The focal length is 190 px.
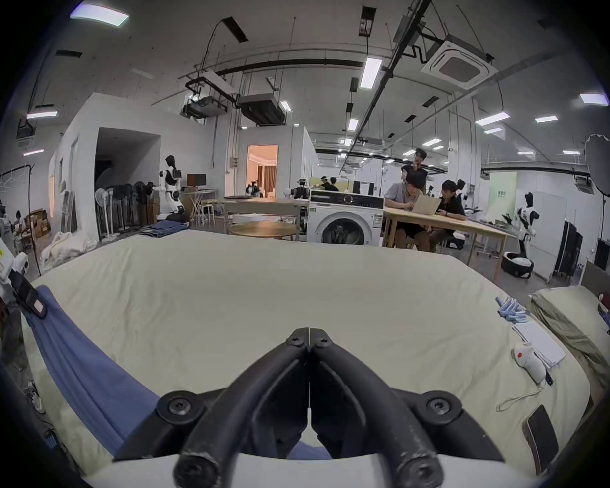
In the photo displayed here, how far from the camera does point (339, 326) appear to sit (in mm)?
366

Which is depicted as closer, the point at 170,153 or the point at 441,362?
the point at 441,362

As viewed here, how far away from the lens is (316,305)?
43.7 centimetres

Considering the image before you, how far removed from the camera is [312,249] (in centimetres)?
87.5

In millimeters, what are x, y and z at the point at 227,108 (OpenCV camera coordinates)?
(-2565, -4471, 4825)

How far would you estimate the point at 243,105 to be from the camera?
4.24m

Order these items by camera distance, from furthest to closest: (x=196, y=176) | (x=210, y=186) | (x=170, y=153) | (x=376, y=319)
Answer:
(x=210, y=186) → (x=196, y=176) → (x=170, y=153) → (x=376, y=319)

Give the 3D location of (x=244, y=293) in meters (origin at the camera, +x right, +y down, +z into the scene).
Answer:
(-0.159, 0.128, 0.465)

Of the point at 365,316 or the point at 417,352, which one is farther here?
the point at 365,316

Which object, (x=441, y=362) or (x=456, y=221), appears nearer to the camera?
(x=441, y=362)

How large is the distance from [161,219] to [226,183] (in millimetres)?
3064

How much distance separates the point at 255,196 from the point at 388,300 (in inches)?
137.75

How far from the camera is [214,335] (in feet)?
0.99

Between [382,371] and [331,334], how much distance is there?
0.408 ft

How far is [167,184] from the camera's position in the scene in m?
2.99

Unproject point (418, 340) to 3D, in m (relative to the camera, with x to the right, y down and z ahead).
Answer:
(0.236, 0.202, 0.311)

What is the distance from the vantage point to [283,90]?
6.00 meters

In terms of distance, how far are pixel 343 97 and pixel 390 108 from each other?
221.6cm

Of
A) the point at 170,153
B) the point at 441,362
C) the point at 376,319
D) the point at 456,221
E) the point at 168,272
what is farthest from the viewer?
the point at 170,153

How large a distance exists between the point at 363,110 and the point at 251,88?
5189 millimetres

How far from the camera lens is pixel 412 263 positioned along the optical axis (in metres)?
0.76

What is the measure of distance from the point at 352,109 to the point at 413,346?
9.83 m

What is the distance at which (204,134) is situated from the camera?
4937 millimetres
